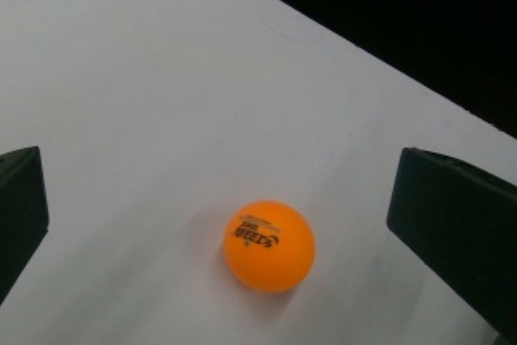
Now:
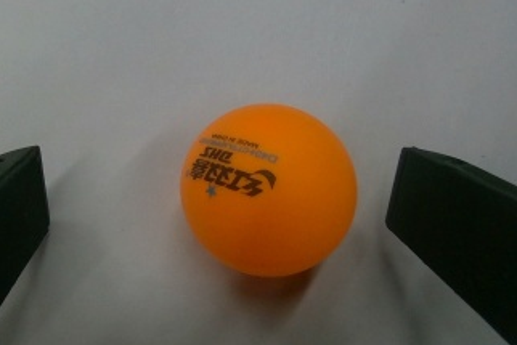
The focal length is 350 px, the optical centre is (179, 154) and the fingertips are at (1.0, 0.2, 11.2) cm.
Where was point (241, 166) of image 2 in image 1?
[263, 232]
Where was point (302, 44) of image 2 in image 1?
[288, 158]
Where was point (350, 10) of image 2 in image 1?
[317, 138]
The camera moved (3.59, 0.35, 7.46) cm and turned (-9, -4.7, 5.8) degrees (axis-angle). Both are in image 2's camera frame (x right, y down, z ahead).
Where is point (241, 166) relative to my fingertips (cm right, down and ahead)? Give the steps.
In image 1: (263, 232)
Lens distortion: small
Without the rotation = (263, 232) rotated by (9, 4.7, -5.8) degrees = (297, 167)
Disparity in x = 297 - 241 = 56 px
Pixels from centre = 297 - 179 = 118 px
Depth = (focal length × move right - pixels from centre × move ahead) / disparity = (350 × 3.59 - 118 × 7.46) / 56 = (1256.5 - 880.28) / 56 = 376.22 / 56 = 6.7 cm
Right of the camera = (x - centre x) × depth / focal length = (241 - 179) × 6.7 / 350 = 1.2 cm
Down from the camera = (y - centre y) × depth / focal length = (166 - 154) × 6.7 / 350 = 0.2 cm
Offset = (right, down, depth) - fingertips = (1.2, 0.2, 6.7) - (1.0, 0.2, 11.2) = (0.2, 0.0, -4.5) cm
Is that point where the fingertips would close? maybe
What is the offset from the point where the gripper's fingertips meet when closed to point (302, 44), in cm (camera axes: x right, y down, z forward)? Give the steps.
In image 1: (288, 158)
Lens distortion: small
Without the rotation = (288, 158) rotated by (9, 4.7, -5.8) degrees = (319, 89)
Disparity in y = 89 - 44 = 45 px
Pixels from centre = 89 - 154 = -65 px
Depth = (focal length × move down - pixels from centre × move ahead) / disparity = (350 × 0.35 - (-65) × 7.46) / 45 = (122.5 - (-484.9)) / 45 = 607.4 / 45 = 13.5 cm
Right of the camera = (x - centre x) × depth / focal length = (302 - 179) × 13.5 / 350 = 4.7 cm
Down from the camera = (y - centre y) × depth / focal length = (44 - 154) × 13.5 / 350 = -4.2 cm
Offset = (right, down, depth) - fingertips = (4.7, -4.2, 13.5) - (1.0, 0.2, 11.2) = (3.7, -4.4, 2.3) cm
Is that point where the fingertips would close? no
